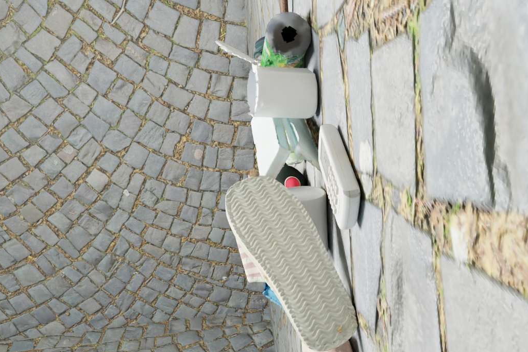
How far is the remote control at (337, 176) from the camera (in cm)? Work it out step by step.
Opposite edges: (322, 124), (354, 225)
Actual size parallel to the image plane ~ 12.8 cm
Apparent size = sqrt((354 - 322)**2 + (225 - 124)**2) = 106 px
Focal length ~ 470 px
Distance = focal length * actual size / apparent size = 470 * 12.8 / 106 = 56.8 cm
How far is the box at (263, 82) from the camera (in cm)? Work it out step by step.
Opposite edges: (215, 42), (314, 73)
Actual size parallel to the image plane ~ 15.5 cm
Apparent size = sqrt((314 - 215)**2 + (73 - 42)**2) = 104 px
Distance = focal length * actual size / apparent size = 470 * 15.5 / 104 = 70.0 cm
